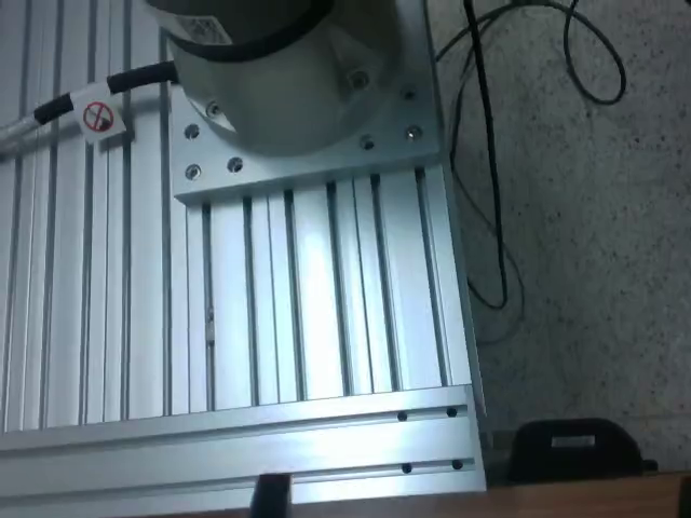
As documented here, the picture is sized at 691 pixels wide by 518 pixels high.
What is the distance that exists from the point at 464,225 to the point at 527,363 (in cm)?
27.1

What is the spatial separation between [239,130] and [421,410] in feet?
0.672

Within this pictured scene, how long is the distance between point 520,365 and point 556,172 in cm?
35.6

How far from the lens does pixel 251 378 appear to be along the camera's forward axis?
0.422 m

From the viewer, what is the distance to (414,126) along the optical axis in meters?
0.415

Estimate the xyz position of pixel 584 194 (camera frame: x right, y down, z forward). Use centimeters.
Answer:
(42.7, -11.8, 118.3)

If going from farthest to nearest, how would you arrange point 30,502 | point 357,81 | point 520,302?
point 520,302
point 30,502
point 357,81

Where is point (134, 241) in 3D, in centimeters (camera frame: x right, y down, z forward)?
(-14.7, -1.4, 46.4)

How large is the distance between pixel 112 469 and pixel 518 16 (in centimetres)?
116.1

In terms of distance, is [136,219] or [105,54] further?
[105,54]

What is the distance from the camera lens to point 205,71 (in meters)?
0.372

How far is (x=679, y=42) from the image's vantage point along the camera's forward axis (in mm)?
1218

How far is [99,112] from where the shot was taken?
457 mm

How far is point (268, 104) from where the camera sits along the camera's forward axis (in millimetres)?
378

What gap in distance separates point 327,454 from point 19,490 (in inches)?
8.27

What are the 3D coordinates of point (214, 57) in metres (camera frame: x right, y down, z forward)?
(-0.068, -0.107, 0.348)

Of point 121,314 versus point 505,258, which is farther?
point 505,258

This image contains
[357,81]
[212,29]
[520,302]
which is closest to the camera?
[212,29]

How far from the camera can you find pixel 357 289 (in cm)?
42.4

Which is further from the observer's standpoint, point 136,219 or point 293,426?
point 136,219

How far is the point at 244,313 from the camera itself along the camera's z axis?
43.2 centimetres

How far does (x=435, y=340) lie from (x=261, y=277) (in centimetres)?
12.2

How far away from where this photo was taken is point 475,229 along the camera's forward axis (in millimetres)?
1211
